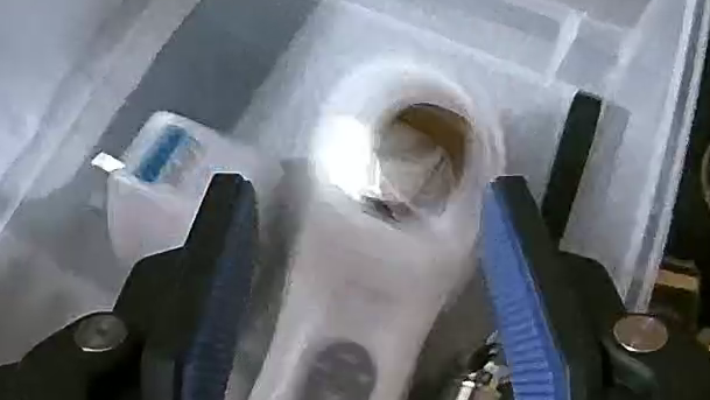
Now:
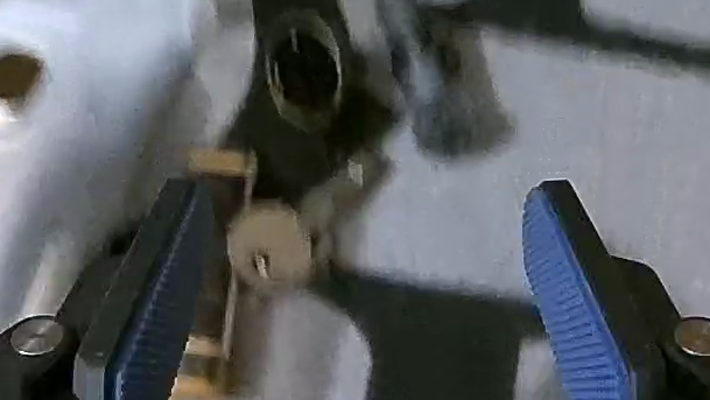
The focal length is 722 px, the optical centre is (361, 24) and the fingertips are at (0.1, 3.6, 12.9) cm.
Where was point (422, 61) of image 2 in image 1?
out of view
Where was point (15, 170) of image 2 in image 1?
[436, 283]
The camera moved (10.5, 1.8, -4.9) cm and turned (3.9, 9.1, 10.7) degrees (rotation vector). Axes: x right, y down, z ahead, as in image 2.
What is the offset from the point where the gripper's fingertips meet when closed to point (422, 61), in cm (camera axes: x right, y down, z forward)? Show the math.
In image 1: out of view, so can't triangulate
Depth by eye: about 23.7 cm
Right of the camera = (x - centre x) * depth / focal length = (422 - 361) * 23.7 / 722 = 2.0 cm
Down from the camera = (y - centre y) * depth / focal length = (61 - 24) * 23.7 / 722 = 1.2 cm
Offset = (right, down, depth) - fingertips = (2.0, 1.2, 23.7) - (0.1, 3.6, 12.9) = (1.9, -2.4, 10.8) cm
Between the fingers? no
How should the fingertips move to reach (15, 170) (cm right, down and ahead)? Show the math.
In image 1: (436, 283)
Lens distortion: too large to triangulate
Depth by eye: about 18.5 cm
Right of the camera: about -9.8 cm
Down from the camera: about 4.2 cm
Offset = (right, down, depth) - fingertips = (-9.8, 4.2, 18.5) - (0.1, 3.6, 12.9) = (-9.9, 0.6, 5.6) cm
Between the fingers? no
